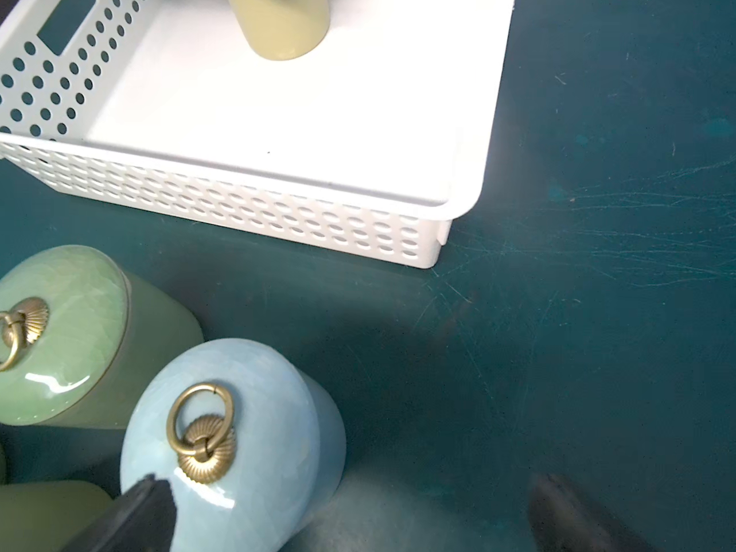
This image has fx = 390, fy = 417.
### To point the jaws dead-on at the basket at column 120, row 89, how much should they move horizontally and vertically in the tool frame?
Left 0.209 m; up 0.081 m.

### Is the closest approach of the TCP's axis to the blue tea canister at column 235, row 428 within 0.03 m? True or false?
False.

### How far in the gripper's pointing direction does the basket lie beyond the fingertips?
0.328 m.

### Report the distance the blue tea canister at column 235, row 428 lies ahead of the fingertips along the gripper's heading.
0.046 m.

